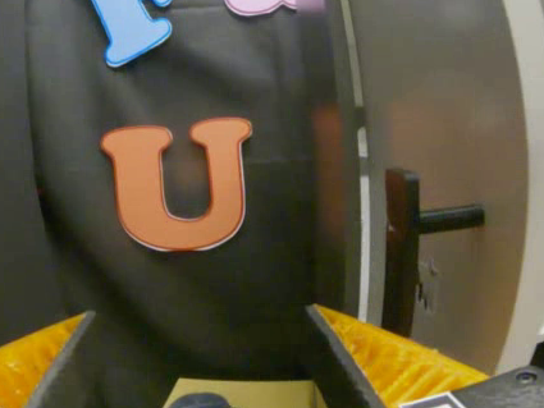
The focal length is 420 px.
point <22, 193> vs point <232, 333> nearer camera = Point <22, 193>
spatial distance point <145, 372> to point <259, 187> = 61 cm
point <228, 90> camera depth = 82 cm
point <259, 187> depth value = 85 cm
